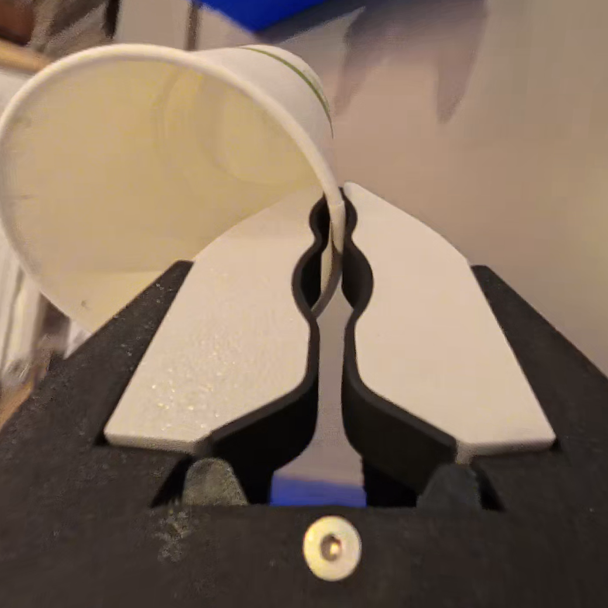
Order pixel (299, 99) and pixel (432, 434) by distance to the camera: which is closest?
pixel (432, 434)

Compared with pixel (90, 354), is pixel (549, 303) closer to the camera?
no

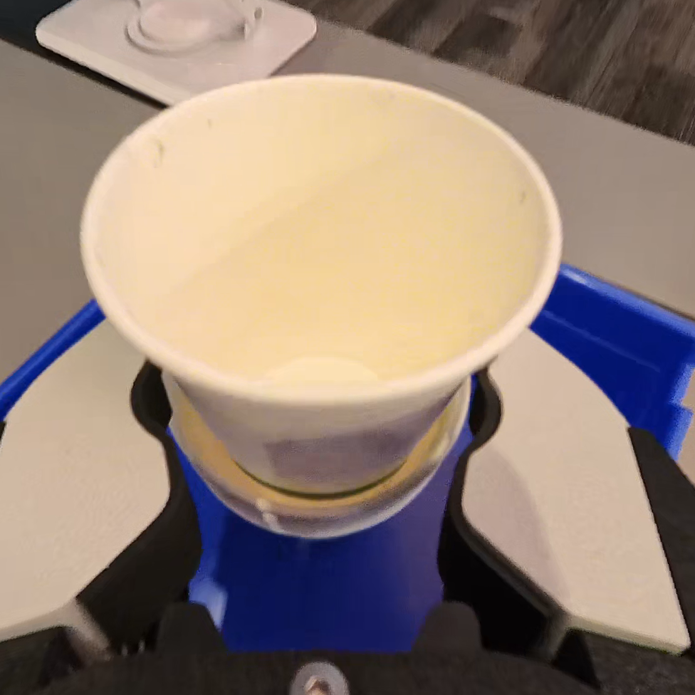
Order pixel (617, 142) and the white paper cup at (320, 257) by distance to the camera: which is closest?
white paper cup at (320, 257)

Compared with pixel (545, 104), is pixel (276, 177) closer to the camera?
yes

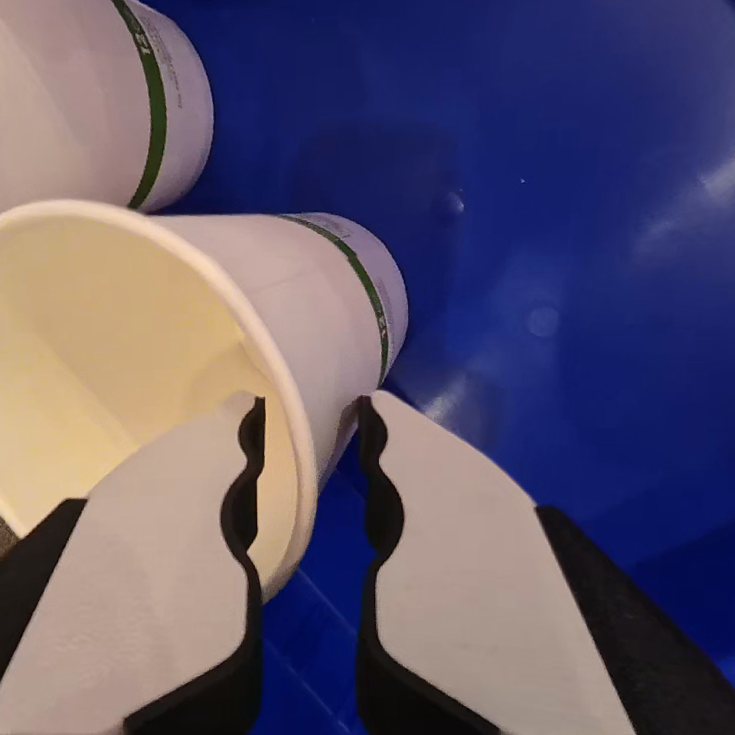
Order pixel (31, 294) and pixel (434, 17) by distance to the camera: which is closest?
pixel (31, 294)

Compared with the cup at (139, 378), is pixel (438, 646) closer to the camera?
yes

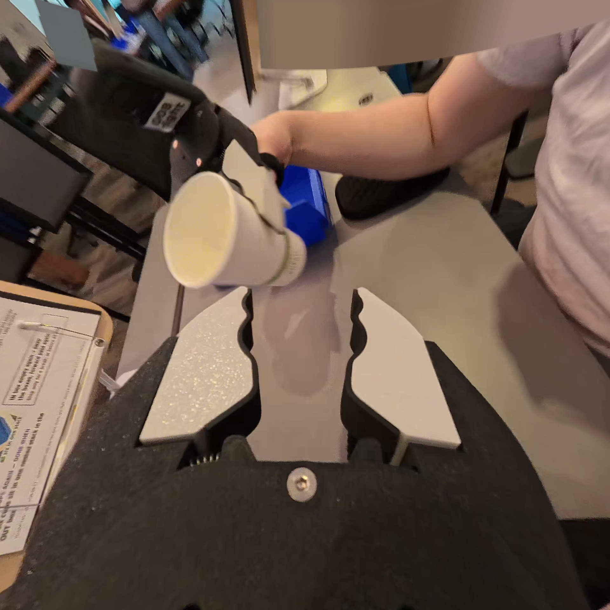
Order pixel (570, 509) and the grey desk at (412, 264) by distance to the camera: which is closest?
pixel (570, 509)

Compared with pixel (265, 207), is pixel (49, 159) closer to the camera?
no

